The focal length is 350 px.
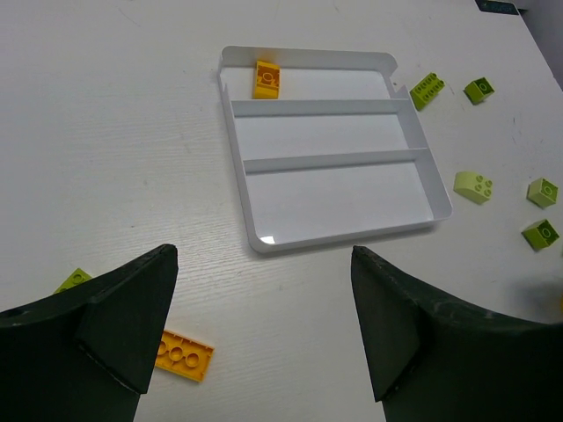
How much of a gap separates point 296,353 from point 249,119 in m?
0.29

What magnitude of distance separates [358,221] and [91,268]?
306 mm

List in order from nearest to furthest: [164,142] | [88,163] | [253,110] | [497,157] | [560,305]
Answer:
[88,163] → [164,142] → [253,110] → [560,305] → [497,157]

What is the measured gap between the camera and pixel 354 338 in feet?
1.27

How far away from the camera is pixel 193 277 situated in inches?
14.29

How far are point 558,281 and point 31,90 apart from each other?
0.73m

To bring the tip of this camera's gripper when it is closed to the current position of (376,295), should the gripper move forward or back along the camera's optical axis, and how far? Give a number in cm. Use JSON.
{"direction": "back", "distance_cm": 3.9}

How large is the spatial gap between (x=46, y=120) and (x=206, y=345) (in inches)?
11.77

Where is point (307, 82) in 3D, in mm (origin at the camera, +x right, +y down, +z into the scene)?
(47, -189, 492)

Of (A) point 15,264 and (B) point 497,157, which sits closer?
(A) point 15,264

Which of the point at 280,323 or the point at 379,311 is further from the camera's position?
the point at 280,323

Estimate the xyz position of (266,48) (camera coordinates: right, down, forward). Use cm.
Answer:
(-1.1, -21.7, 45.0)

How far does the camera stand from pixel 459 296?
1.449ft

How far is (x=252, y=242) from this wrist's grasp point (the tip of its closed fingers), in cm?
23.2

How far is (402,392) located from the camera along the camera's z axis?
8.9 cm

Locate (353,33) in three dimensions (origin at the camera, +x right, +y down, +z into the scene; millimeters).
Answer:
(127, -293, 557)

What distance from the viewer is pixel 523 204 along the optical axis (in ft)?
1.74

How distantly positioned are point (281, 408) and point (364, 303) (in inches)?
10.67

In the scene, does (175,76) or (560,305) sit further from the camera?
(560,305)

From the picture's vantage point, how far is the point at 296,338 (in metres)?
0.37

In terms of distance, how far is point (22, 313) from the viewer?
0.07 meters

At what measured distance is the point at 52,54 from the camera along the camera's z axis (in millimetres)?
406

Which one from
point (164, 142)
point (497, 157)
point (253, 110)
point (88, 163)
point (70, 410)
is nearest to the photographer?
point (70, 410)

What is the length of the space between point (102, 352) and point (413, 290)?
0.272 ft

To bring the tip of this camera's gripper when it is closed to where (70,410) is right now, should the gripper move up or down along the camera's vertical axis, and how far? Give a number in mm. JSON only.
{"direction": "down", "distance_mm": 28}

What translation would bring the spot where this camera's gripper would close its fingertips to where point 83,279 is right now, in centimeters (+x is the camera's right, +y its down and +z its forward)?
(-17.2, 4.3, 16.7)

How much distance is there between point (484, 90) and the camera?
566 millimetres
